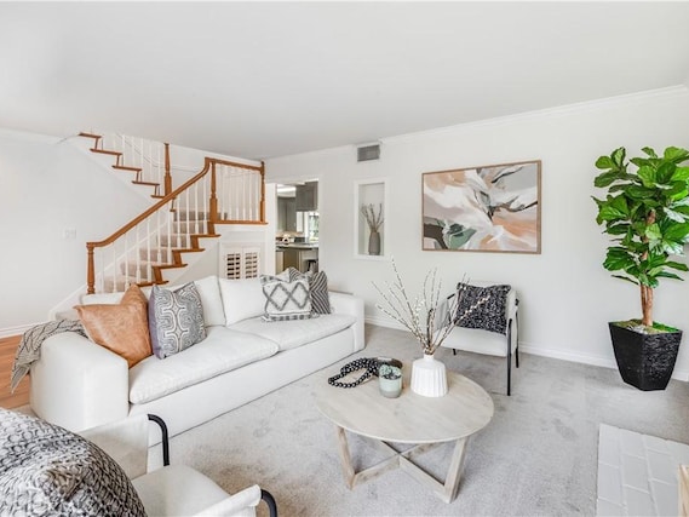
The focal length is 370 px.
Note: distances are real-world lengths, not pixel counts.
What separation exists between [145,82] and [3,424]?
2948 mm

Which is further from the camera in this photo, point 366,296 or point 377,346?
point 366,296

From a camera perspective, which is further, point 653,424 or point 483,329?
point 483,329

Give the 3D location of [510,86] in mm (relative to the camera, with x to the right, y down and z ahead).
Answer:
(1381, -1435, 3123)

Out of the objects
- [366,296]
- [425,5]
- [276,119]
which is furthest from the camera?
[366,296]

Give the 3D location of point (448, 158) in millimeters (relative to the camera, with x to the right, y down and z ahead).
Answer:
(1213, -1176, 4364)

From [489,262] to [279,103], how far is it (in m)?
2.75

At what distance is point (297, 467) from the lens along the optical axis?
1.97 metres

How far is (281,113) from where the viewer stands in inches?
149

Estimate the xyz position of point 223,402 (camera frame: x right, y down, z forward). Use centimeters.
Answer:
(-83, 98, 250)

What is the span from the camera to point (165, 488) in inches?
46.9

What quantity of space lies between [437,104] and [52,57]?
122 inches

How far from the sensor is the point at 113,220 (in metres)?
5.23

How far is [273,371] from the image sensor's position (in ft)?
9.34

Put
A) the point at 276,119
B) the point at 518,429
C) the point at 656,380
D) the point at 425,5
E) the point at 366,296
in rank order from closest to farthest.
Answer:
1. the point at 425,5
2. the point at 518,429
3. the point at 656,380
4. the point at 276,119
5. the point at 366,296

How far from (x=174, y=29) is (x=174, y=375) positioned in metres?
2.10

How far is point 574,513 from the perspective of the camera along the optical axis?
65.6 inches

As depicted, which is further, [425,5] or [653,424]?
[653,424]

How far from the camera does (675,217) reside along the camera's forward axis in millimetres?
2722

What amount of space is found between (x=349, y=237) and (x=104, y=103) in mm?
3195

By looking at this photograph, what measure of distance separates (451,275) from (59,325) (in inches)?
146

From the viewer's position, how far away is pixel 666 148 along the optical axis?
3082 millimetres

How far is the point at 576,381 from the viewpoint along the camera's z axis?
125 inches
